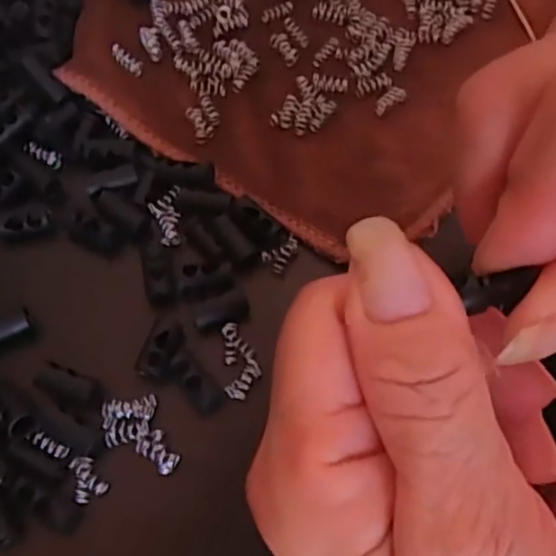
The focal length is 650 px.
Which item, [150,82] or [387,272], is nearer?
[387,272]

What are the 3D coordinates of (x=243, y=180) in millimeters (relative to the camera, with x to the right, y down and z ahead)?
(-12, -35, 232)

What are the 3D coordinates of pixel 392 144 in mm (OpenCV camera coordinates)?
(42, -49, 238)

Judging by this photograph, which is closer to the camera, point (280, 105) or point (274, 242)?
point (274, 242)

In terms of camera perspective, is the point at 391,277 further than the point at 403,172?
No

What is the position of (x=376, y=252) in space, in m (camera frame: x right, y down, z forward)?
(0.019, -0.005, 0.125)

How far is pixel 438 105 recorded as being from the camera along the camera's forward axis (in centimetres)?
24.4

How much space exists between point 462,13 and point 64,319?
0.193 meters

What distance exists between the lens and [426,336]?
0.120m

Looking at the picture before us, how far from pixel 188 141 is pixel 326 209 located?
0.188 ft

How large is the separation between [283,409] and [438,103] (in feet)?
0.515

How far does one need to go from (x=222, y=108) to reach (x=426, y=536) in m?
0.174

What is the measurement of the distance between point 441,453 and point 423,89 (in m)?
0.169

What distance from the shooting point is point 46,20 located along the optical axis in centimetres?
24.7

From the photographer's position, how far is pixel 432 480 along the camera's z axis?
116mm

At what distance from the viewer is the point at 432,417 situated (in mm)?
116

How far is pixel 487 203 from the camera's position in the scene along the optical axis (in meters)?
0.133

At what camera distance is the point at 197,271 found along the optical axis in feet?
0.700

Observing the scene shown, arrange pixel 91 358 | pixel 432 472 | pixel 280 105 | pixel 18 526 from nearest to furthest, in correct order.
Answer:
pixel 432 472 → pixel 18 526 → pixel 91 358 → pixel 280 105

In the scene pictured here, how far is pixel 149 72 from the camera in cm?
25.1

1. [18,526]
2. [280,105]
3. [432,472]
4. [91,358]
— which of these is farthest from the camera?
[280,105]

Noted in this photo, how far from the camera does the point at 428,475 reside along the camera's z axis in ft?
0.381

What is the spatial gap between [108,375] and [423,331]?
0.127m
